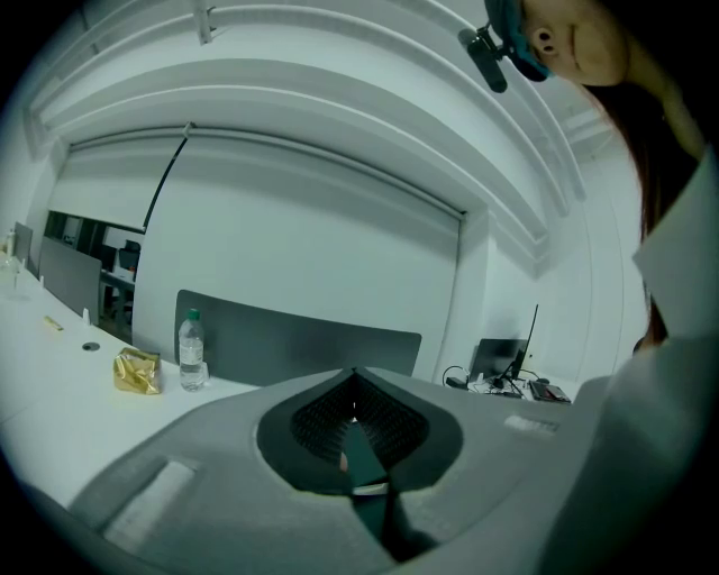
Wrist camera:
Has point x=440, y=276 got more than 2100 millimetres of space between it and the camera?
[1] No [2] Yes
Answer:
[1]
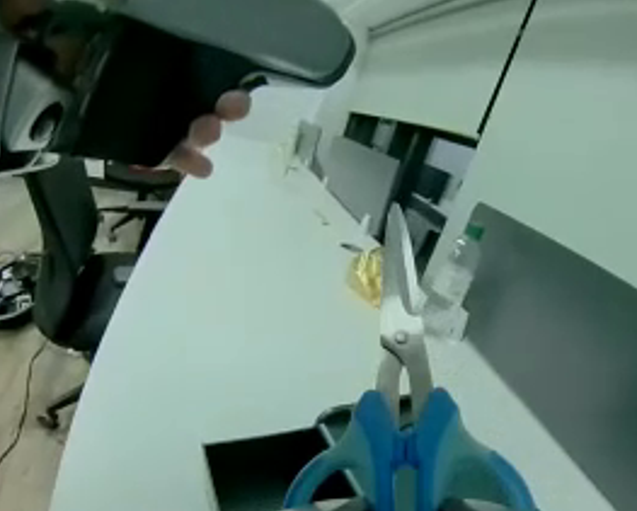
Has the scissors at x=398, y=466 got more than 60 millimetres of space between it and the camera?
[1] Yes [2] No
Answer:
[1]
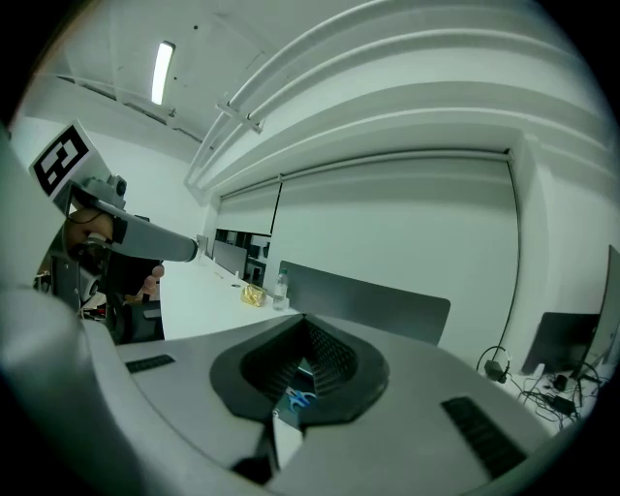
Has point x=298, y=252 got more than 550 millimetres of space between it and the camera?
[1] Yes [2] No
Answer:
[1]
